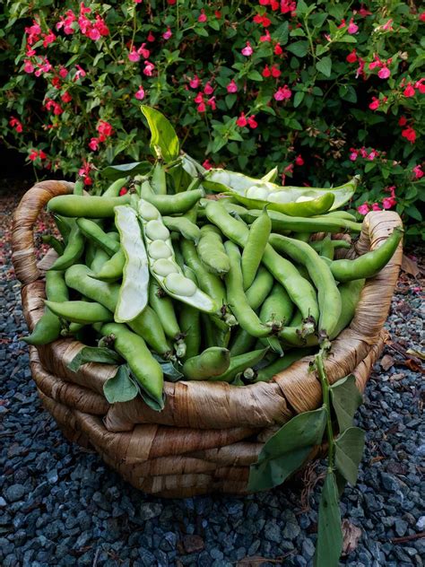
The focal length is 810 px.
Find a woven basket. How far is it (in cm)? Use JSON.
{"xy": [193, 410], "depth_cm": 80.2}
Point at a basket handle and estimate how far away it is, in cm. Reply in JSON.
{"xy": [28, 225], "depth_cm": 100.9}
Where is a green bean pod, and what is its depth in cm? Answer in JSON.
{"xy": [131, 266], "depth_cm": 89.0}
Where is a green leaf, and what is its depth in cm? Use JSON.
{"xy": [287, 449], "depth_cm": 79.6}
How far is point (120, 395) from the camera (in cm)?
79.6
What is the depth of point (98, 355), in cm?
83.5
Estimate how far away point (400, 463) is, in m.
0.999
